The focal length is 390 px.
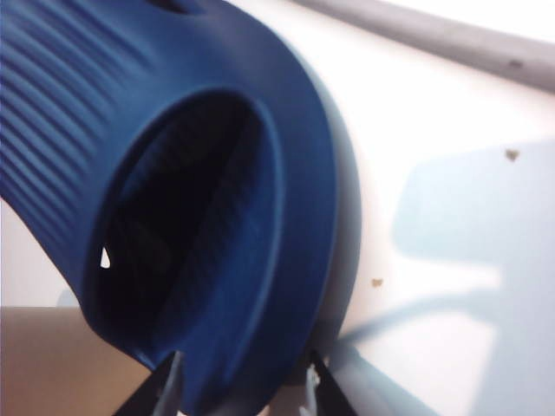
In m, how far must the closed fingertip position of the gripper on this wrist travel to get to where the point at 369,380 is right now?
0.033

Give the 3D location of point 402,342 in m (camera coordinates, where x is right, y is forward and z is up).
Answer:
(0.029, 0.096, -0.033)

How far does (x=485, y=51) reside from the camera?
0.278 ft

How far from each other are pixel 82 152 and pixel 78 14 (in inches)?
1.64

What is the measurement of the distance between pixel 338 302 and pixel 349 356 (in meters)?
0.014

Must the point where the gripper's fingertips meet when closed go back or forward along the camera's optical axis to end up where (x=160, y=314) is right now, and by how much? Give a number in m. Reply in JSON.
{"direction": "forward", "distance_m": 0.040}

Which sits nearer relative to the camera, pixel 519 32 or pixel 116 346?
pixel 519 32

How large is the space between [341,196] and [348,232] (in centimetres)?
1.1

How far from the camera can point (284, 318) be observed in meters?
0.096

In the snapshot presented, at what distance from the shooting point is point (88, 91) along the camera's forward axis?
0.112 metres

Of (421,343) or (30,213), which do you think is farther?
(30,213)

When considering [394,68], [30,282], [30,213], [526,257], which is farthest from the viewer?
[30,282]

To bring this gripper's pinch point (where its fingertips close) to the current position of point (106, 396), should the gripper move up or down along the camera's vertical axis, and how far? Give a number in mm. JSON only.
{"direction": "down", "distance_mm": 45}

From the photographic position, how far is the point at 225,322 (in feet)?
0.358

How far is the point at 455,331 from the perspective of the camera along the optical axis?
0.087 meters

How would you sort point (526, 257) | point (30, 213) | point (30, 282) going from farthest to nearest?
1. point (30, 282)
2. point (30, 213)
3. point (526, 257)

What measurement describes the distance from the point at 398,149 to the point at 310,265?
1.46 inches

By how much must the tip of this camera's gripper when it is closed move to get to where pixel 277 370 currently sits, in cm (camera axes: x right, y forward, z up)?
(0.8, 0.5, -0.5)

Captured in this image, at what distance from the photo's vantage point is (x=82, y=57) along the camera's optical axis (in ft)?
0.372

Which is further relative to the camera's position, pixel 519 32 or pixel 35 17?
pixel 35 17

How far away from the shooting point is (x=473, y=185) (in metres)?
0.086

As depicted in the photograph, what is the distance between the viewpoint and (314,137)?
10.2 centimetres

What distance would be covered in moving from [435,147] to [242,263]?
0.191 feet

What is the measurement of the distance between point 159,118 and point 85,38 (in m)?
0.039

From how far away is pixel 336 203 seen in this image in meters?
0.099

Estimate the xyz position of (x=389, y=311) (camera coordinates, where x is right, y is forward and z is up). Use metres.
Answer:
(0.027, 0.099, -0.026)

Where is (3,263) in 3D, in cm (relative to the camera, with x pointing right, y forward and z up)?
(-39.7, 56.4, -8.2)
